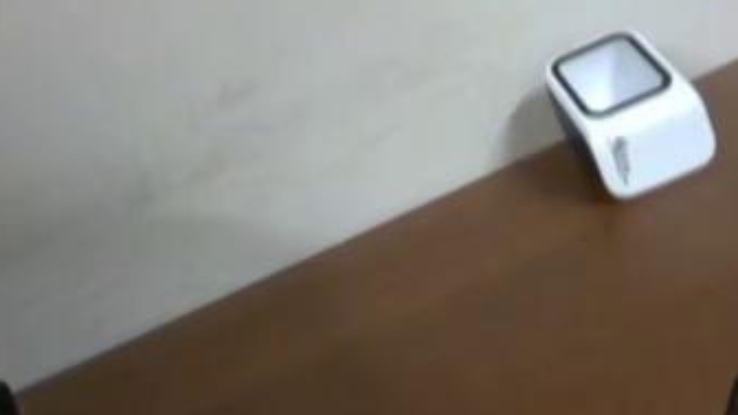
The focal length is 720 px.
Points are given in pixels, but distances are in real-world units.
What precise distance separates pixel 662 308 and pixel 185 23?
0.426m

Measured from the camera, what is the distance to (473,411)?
1.445 ft

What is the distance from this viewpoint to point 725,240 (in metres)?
0.474

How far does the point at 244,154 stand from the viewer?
647mm

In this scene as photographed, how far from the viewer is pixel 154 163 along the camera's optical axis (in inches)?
25.20

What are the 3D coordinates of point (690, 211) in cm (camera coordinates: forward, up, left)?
(51.3, -0.3, -23.3)

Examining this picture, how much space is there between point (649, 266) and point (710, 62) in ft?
0.949

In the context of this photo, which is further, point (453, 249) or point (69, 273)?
point (69, 273)

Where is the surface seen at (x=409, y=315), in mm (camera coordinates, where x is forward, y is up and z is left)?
(551, -81, -31)

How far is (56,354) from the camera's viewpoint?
0.712 meters

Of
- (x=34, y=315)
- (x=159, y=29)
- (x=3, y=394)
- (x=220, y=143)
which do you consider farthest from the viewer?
(x=34, y=315)

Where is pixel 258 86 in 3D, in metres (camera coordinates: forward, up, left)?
(0.621, 0.106, 0.097)

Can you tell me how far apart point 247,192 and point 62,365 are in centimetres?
26.2

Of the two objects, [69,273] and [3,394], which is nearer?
[3,394]

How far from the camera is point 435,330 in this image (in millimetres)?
520

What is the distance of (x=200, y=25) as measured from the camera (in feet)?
1.947

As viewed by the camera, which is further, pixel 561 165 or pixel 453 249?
pixel 561 165

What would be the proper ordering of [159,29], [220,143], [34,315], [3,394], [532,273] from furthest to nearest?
1. [34,315]
2. [220,143]
3. [159,29]
4. [532,273]
5. [3,394]

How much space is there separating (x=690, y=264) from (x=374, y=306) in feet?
0.781

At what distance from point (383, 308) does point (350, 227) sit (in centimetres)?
13.9

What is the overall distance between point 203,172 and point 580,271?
1.120ft

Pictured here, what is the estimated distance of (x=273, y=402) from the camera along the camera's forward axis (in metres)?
0.529

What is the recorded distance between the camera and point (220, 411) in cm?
54.5
